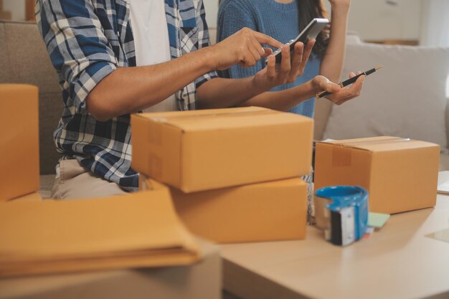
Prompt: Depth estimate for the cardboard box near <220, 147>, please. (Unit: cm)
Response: 123.9 centimetres.

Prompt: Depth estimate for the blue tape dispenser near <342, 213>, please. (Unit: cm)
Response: 129.8 centimetres.

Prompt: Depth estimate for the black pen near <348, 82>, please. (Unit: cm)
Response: 163.4 centimetres.

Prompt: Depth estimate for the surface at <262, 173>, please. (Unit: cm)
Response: 128.1 centimetres.

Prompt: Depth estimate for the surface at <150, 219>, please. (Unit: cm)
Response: 109.9 centimetres.

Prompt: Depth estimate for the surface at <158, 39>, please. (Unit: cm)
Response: 172.9 centimetres.

